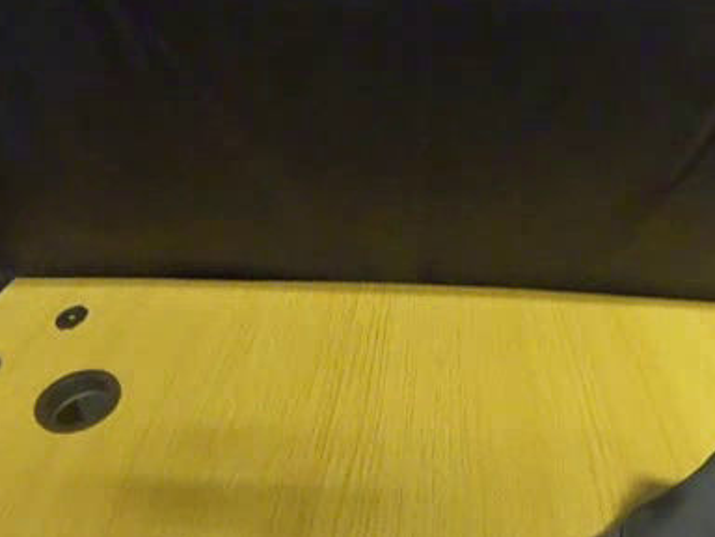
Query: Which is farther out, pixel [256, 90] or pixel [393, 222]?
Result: Pixel [393, 222]
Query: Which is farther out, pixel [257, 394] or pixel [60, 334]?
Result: Pixel [60, 334]
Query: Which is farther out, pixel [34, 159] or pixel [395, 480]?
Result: Pixel [34, 159]
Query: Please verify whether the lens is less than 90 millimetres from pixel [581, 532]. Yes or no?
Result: No
